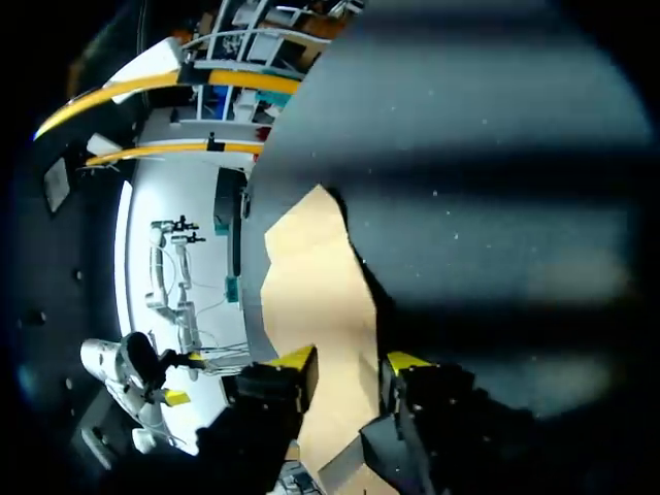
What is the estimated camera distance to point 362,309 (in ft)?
0.394

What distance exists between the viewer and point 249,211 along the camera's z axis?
0.527 m

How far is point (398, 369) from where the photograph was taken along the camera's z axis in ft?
0.257

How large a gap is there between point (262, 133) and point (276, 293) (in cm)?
351.8

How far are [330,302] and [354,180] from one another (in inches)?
3.31

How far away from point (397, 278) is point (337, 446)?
6.94 inches

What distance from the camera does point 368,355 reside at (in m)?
0.115

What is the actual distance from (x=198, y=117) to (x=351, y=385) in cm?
366.0

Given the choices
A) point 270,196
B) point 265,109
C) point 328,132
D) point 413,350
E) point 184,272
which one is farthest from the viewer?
point 265,109

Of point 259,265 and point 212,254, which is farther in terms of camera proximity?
point 212,254

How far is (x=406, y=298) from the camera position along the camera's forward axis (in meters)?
0.096

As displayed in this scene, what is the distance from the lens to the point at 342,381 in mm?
140

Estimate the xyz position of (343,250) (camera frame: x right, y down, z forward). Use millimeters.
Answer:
(-1, -9, 136)

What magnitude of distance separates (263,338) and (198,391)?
10.942 ft

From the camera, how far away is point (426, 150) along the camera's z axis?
0.271 feet

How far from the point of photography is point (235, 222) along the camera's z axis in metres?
1.164

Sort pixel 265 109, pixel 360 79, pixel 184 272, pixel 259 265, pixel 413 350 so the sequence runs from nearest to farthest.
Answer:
pixel 413 350, pixel 360 79, pixel 259 265, pixel 184 272, pixel 265 109

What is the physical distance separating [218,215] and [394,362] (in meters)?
1.361

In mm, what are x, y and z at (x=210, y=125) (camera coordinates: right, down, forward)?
(-2058, -2139, 2320)

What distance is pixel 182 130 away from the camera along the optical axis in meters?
2.081

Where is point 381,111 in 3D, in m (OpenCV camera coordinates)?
(0.022, -0.092, 0.105)

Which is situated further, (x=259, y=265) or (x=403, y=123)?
(x=259, y=265)

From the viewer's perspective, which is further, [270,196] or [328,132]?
[270,196]
